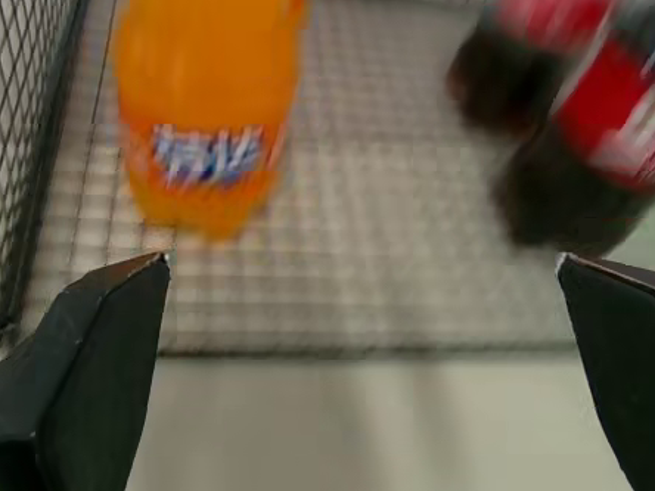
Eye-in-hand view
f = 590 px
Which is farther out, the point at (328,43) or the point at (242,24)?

The point at (328,43)

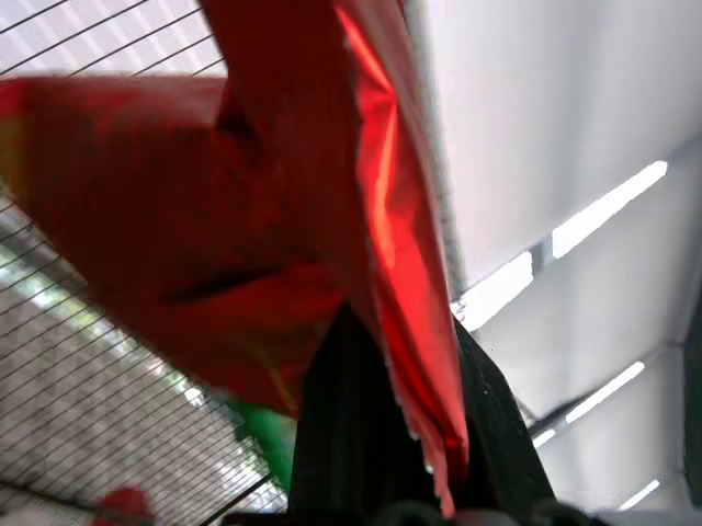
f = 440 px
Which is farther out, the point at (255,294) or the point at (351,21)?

The point at (255,294)

